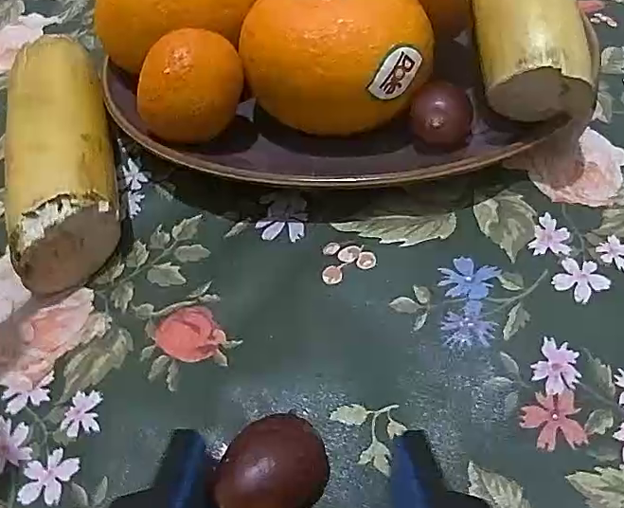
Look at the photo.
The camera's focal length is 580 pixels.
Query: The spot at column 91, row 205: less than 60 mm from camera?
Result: No.
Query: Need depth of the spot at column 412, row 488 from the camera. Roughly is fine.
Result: 99 mm.
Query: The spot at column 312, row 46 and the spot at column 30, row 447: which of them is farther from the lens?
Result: The spot at column 312, row 46.
